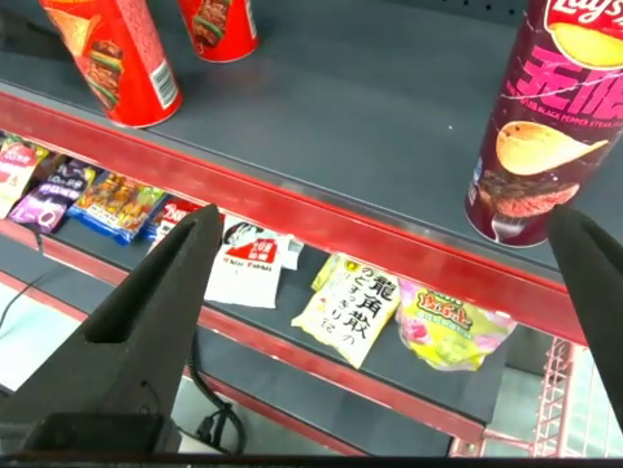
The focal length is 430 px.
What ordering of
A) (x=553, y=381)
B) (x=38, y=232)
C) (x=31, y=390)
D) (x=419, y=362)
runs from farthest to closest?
(x=38, y=232)
(x=419, y=362)
(x=553, y=381)
(x=31, y=390)

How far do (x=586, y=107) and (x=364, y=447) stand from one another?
94.5 centimetres

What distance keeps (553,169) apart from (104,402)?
22.3 cm

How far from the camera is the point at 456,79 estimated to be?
1.285 feet

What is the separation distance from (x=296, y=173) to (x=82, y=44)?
0.553 feet

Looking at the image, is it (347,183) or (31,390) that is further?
(347,183)

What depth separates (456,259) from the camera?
28.5cm

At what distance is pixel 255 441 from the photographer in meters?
1.09

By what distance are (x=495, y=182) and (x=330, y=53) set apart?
0.25 m

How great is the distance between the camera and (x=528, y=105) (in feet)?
0.64

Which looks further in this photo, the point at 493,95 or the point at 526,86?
the point at 493,95

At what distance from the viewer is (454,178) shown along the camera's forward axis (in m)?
0.32

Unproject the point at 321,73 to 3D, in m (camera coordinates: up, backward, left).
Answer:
(0.154, -0.407, -0.010)

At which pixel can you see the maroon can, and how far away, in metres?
(584, 116), 0.182 metres

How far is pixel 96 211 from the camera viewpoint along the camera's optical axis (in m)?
0.84

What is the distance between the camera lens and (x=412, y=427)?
966 mm

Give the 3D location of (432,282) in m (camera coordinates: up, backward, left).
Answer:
(-0.035, -0.300, -0.088)

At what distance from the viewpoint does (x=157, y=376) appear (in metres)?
0.09
